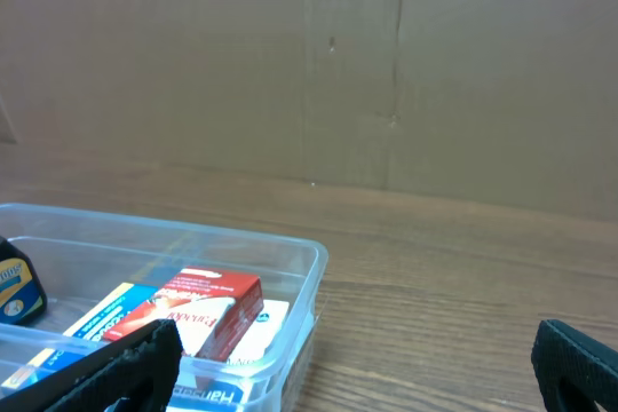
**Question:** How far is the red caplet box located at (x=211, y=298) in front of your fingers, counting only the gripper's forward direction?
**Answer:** The gripper's remaining advance to be level with the red caplet box is 5.6 inches.

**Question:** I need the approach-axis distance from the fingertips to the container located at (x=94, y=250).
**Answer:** The axial distance from the jaws to the container is 8.8 inches.

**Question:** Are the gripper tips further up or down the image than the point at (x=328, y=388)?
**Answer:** In the image, the gripper tips appear further up.

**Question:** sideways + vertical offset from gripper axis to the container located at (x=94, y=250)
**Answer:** To line the gripper up with the container located at (x=94, y=250) in its own frame, it should move 9.5 inches to the left and 4.4 inches down.

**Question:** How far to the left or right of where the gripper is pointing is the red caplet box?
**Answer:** To line the gripper up with the red caplet box, it needs to move 4.0 inches to the left.

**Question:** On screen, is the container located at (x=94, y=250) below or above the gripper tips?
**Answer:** The container located at (x=94, y=250) appears above the gripper tips in the 2D image.

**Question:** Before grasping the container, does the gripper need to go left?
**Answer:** Yes.

